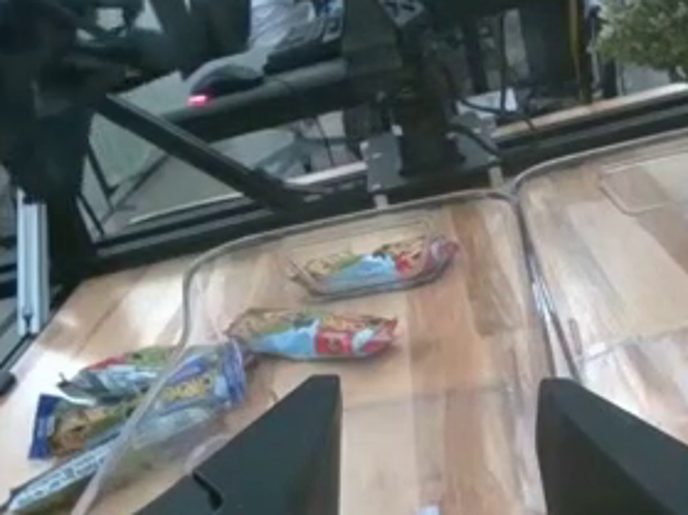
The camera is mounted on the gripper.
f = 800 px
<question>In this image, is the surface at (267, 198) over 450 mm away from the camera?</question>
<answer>yep</answer>
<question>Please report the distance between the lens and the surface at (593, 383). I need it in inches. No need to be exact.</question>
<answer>16</answer>
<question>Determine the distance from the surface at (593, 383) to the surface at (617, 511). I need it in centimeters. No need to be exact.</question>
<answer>34</answer>
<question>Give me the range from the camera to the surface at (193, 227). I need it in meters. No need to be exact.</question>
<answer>0.76</answer>
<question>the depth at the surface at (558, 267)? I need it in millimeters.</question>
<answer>528</answer>
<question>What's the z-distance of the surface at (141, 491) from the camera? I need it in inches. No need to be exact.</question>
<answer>16</answer>
